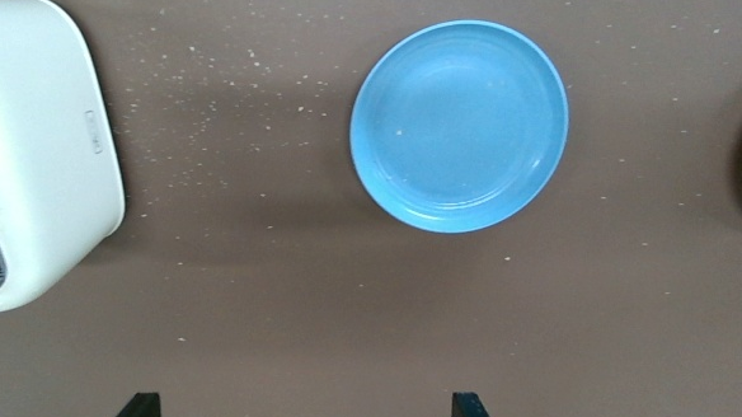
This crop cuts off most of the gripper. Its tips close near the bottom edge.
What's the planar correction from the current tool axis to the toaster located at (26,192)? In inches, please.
8.2 in to the left and 2.5 in up
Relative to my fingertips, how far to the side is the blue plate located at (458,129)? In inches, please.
4.8 in to the right
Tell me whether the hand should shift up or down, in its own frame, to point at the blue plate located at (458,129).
up
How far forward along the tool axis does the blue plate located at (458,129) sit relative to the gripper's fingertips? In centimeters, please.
31.6 cm
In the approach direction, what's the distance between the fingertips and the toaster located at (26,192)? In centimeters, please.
18.1 cm
